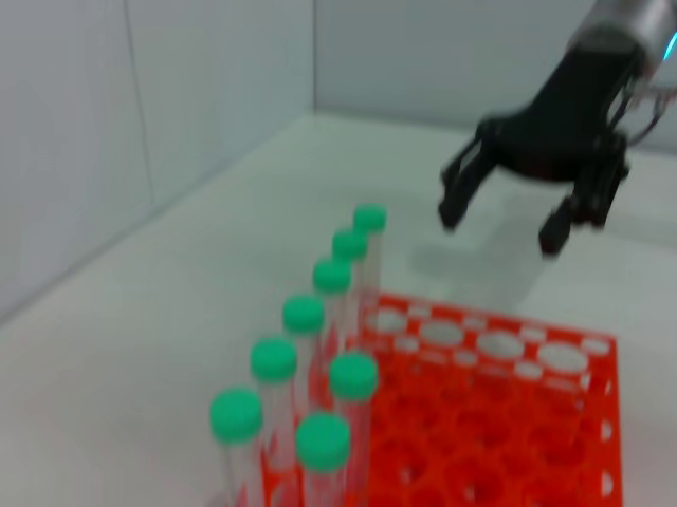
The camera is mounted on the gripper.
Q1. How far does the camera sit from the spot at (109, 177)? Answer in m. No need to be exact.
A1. I'd say 0.59 meters.

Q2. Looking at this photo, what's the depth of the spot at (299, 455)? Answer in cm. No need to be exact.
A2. That's 24 centimeters.

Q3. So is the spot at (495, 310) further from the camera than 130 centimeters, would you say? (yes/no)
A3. no

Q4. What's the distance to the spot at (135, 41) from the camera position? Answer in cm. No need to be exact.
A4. Approximately 58 centimeters.

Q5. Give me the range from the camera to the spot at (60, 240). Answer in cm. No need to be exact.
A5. It's roughly 55 centimeters from the lens.

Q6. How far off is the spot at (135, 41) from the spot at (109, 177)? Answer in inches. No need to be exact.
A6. Roughly 5 inches in a straight line.

